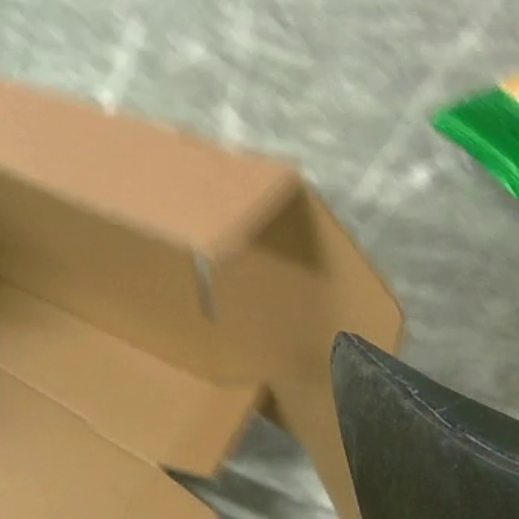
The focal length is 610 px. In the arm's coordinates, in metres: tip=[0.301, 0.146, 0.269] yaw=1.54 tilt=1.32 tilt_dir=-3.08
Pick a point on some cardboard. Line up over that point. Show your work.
Cardboard: at (160, 285)
Going straight down, the gripper lands at: (303, 467)
Gap right in the picture ≈ -0.057 m
Gap up in the picture ≈ 0.085 m
Picture right, in the arm's axes = (cos(yaw), sin(yaw)) = (cos(1.54), sin(1.54)) = (0.031, 1.000)
Picture up, in the arm's axes = (-sin(yaw), cos(yaw)) = (-1.000, 0.031)
Move = gap right · picture right + gap up · picture up = -0.057 · (0.031, 1.000) + 0.085 · (-1.000, 0.031) = (-0.087, -0.054) m
Goal = tip + move = (0.301, 0.146) + (-0.087, -0.054) = (0.214, 0.092) m
Distance to move = √((-0.087)² + (-0.054)²) = 0.102 m
Lined up already (within 0.02 m)? 0.102 ≥ 0.02, so no
